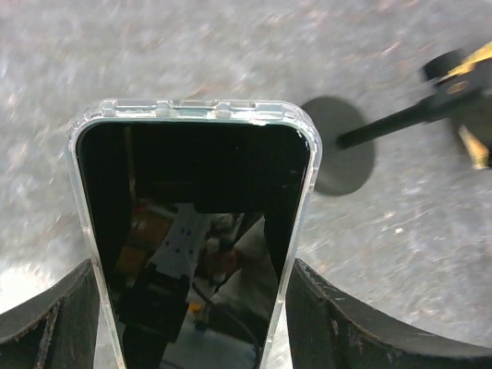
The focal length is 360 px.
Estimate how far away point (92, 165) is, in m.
0.106
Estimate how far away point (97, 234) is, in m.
0.123
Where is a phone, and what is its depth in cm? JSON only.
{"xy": [193, 189], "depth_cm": 11.4}
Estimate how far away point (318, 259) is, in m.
0.389
